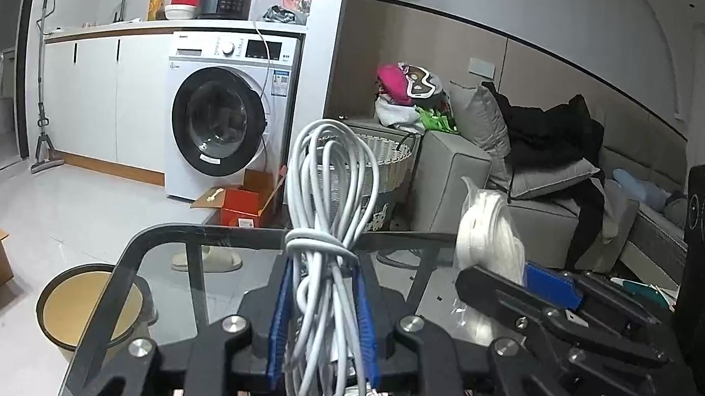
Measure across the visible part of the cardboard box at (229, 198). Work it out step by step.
True size ≈ 34.7 cm
Edge pixels: (194, 201), (276, 196)
Size in the image = √((276 - 194)² + (201 - 196)²) = 82 px
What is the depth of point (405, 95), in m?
1.443
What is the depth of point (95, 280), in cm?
51.5
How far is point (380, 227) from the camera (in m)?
1.273
